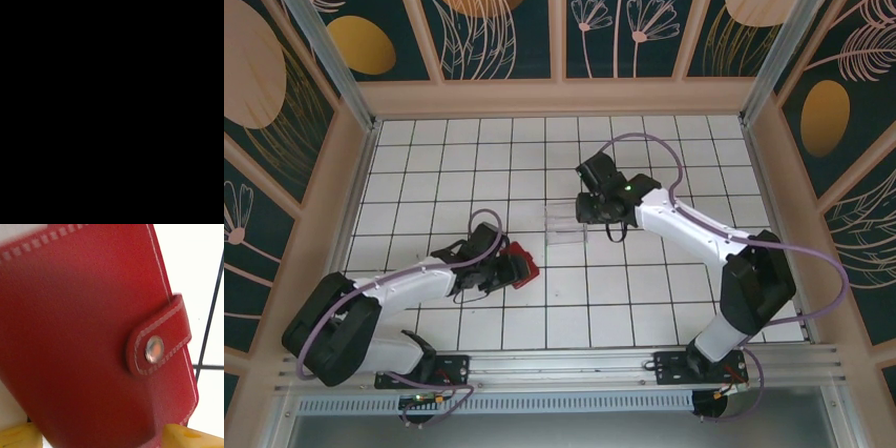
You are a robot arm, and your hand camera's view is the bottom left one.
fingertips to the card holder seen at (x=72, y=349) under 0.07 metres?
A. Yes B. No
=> A
